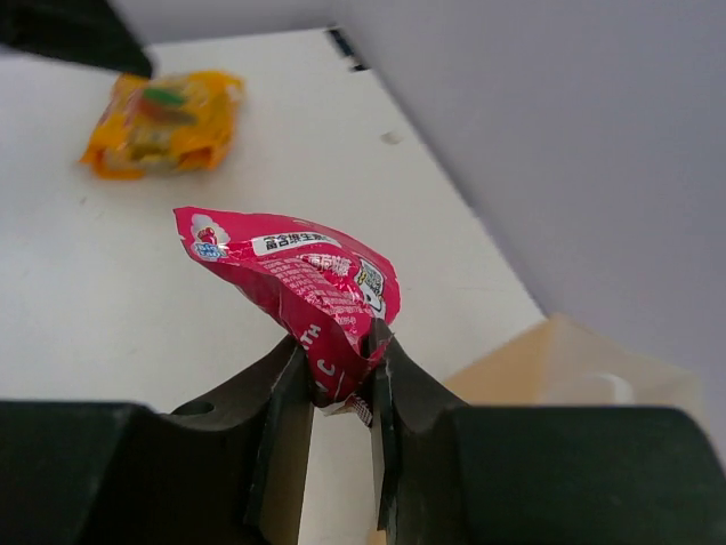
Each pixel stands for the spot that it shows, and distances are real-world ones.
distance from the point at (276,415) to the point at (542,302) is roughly 0.620 meters
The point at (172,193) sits 0.550 meters from the camera.
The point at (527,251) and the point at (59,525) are 0.665 meters apart.
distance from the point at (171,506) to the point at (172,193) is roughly 0.570 meters
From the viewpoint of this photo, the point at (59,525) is 0.029 meters away.
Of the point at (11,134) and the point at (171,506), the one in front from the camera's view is the point at (171,506).
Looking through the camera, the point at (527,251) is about 0.641 meters away.
